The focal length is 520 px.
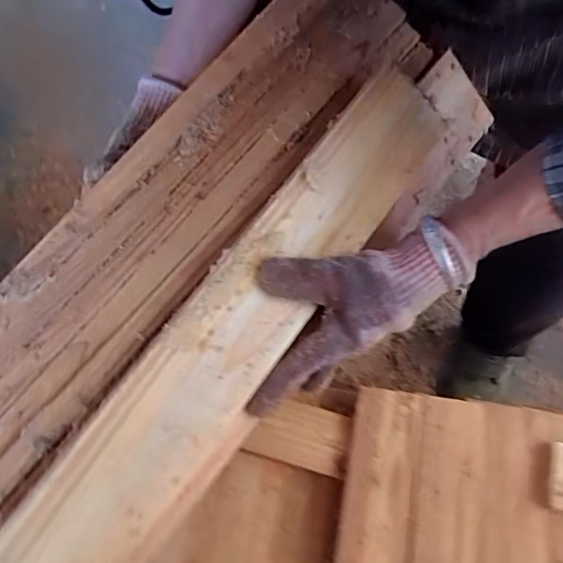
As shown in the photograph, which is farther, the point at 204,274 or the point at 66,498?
the point at 204,274

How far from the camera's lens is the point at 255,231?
351mm

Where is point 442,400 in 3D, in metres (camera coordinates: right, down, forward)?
(0.188, 0.142, 0.593)

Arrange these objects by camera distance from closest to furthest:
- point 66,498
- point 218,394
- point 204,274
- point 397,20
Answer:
point 66,498, point 218,394, point 204,274, point 397,20

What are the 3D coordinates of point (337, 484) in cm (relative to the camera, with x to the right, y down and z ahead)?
(6.6, 24.3, 58.8)

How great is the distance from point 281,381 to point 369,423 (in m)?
0.27

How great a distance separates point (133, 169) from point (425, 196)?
0.23 m

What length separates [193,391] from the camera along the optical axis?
1.073 feet

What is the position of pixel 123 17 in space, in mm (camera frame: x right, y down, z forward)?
(-403, -660, 1405)

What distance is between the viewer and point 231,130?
0.40m

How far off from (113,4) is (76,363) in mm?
1318

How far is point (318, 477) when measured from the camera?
593mm

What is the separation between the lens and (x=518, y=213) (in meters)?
0.34

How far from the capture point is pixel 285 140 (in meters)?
0.41

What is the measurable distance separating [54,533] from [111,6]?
55.65 inches

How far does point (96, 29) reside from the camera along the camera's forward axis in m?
1.36

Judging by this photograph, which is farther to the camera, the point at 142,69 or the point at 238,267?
the point at 142,69

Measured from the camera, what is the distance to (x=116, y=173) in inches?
14.88

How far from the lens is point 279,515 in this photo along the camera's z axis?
578 millimetres

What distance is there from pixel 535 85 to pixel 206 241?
1.076 ft

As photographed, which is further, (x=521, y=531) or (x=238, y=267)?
(x=521, y=531)

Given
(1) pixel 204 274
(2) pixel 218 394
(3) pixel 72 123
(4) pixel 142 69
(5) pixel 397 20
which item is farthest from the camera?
(4) pixel 142 69

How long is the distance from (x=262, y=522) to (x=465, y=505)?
0.23 metres
